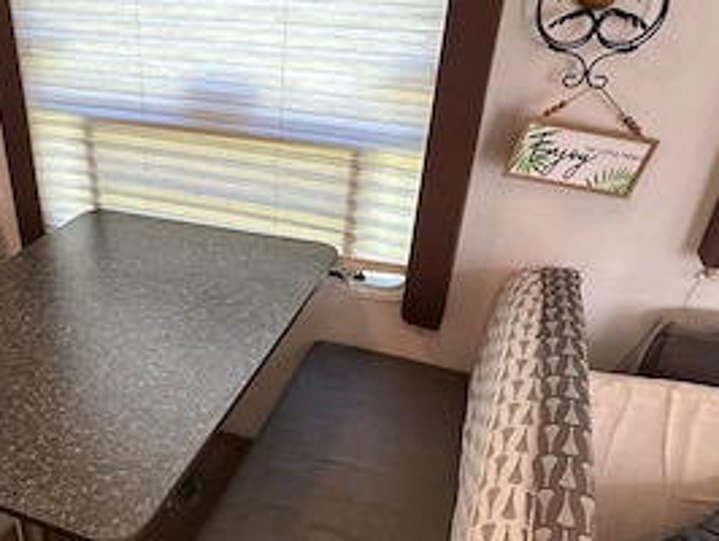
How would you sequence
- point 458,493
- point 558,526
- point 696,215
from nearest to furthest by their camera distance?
point 558,526 → point 458,493 → point 696,215

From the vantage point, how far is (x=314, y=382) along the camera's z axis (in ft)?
5.97

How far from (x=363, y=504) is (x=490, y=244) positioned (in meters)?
0.74

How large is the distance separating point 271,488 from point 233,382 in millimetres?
343

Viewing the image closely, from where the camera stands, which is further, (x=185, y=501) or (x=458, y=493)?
(x=185, y=501)

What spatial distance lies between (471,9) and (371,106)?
0.98 ft

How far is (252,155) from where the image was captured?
1865 millimetres

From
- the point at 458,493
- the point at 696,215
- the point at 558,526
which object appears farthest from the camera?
the point at 696,215

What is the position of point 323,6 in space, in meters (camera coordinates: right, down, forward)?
(-0.11, -0.61, 1.67)

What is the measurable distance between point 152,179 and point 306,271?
1.99ft

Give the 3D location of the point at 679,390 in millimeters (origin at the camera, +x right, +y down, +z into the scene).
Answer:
(613, 257, 1586)

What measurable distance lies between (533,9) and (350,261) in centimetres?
71

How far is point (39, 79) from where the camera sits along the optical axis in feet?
6.22

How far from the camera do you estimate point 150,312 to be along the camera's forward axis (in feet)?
4.74

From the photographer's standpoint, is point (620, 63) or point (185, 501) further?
point (185, 501)

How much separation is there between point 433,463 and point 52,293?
0.97m

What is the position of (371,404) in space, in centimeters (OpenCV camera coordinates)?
(1, 35, 178)

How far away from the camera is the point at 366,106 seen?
5.73ft

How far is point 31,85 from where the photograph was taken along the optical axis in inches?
75.0

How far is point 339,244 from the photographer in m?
1.93

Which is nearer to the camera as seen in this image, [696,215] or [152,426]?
[152,426]

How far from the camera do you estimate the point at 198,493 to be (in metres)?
2.04

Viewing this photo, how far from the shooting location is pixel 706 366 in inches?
67.1
